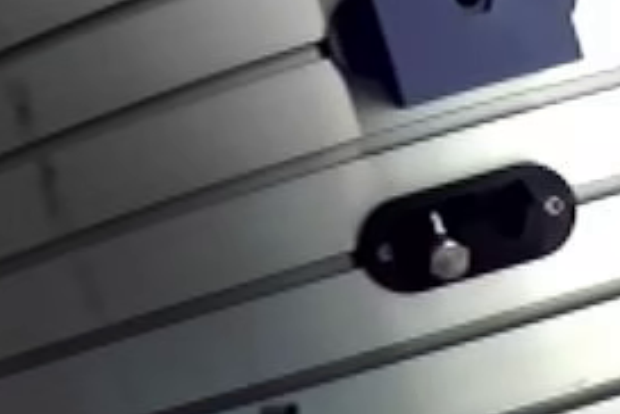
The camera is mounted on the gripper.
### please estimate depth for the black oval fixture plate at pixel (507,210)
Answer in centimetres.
39.6

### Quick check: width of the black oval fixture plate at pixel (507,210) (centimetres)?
4.5

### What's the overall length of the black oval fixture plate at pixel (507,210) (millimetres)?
108

